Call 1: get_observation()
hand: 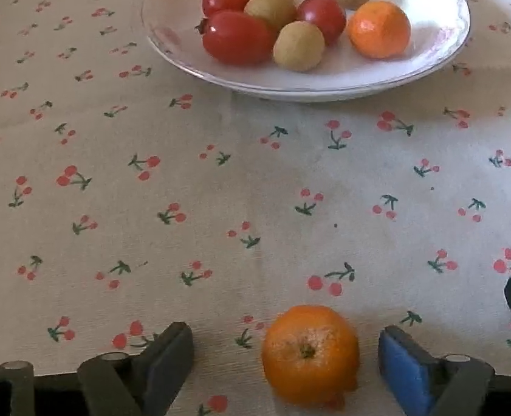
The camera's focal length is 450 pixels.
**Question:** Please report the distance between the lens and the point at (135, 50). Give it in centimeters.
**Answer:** 26.2

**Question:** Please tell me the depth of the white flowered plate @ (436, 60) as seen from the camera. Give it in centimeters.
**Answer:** 19.7

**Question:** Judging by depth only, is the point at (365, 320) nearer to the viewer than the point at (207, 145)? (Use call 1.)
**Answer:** Yep

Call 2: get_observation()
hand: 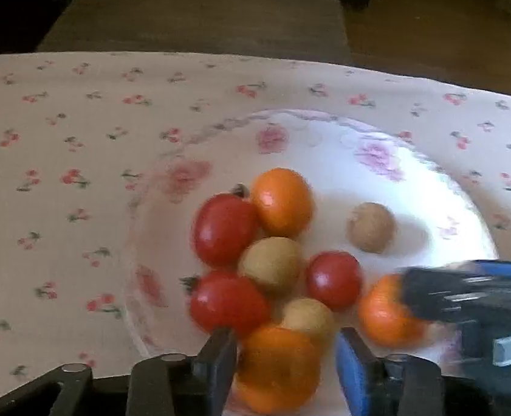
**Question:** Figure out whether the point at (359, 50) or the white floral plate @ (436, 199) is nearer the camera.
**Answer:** white floral plate @ (436, 199)

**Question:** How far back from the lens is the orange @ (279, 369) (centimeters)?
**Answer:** 15.4

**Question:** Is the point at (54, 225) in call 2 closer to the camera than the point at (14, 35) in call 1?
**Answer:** Yep

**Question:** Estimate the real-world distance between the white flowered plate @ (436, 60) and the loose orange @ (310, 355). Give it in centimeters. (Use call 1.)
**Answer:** 14.8

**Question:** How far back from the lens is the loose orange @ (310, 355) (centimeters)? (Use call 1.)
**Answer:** 14.0

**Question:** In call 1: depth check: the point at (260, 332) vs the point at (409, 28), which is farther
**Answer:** point at (409, 28)

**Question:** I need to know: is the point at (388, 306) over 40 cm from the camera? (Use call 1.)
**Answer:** Nope

